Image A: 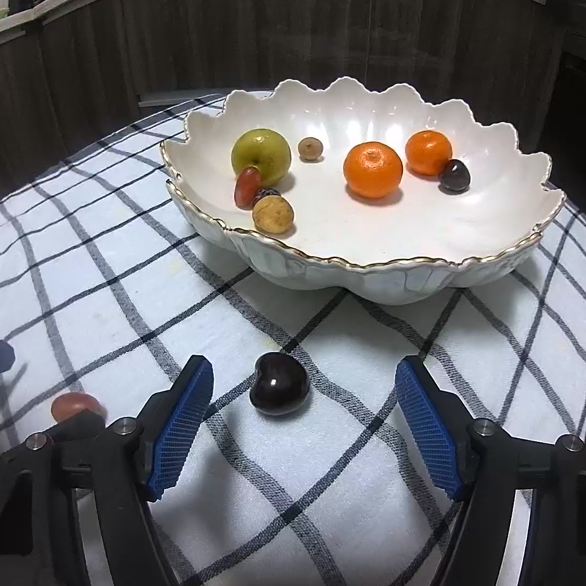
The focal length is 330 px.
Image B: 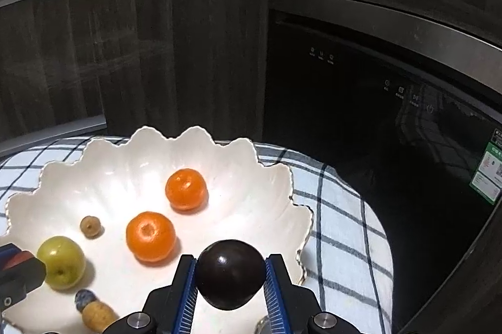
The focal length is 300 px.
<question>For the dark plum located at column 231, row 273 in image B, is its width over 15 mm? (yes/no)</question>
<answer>yes</answer>
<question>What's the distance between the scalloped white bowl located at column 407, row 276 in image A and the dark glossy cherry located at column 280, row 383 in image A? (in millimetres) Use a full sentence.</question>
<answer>The 3D distance between the scalloped white bowl located at column 407, row 276 in image A and the dark glossy cherry located at column 280, row 383 in image A comes to 67 mm.</answer>
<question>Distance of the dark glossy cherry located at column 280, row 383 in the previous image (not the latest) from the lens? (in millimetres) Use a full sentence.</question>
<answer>Measured from the camera, the dark glossy cherry located at column 280, row 383 in the previous image (not the latest) is 132 mm away.</answer>
